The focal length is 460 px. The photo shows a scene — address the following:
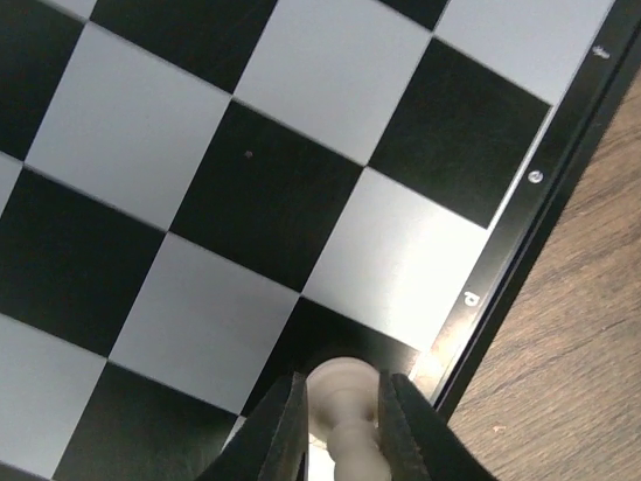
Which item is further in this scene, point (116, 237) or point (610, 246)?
point (610, 246)

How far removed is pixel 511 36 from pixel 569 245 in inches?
2.31

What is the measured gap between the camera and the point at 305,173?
0.323ft

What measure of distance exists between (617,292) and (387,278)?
0.238 ft

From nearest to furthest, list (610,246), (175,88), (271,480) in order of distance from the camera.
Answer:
(271,480)
(175,88)
(610,246)

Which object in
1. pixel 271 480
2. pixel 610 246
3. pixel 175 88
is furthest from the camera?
pixel 610 246

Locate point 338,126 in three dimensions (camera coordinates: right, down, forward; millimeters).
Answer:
(4, -24, 98)

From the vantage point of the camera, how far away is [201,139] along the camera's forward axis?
97mm

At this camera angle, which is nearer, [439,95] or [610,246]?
[439,95]

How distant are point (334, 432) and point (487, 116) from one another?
7.4 cm

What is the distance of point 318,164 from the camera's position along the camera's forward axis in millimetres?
98

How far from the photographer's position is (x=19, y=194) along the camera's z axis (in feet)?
0.316

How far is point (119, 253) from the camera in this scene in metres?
0.099

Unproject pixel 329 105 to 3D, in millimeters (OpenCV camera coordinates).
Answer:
(2, -29, 97)

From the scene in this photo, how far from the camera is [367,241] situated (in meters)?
0.101

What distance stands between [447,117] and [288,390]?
66 mm

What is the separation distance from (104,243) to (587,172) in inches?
4.78

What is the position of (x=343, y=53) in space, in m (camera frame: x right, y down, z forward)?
(0.005, -0.039, 0.096)

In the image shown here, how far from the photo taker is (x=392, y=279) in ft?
0.338

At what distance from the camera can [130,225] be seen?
98 mm

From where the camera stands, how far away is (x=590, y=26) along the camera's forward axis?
0.098 m

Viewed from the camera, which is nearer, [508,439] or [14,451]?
[14,451]

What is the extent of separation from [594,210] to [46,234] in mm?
135
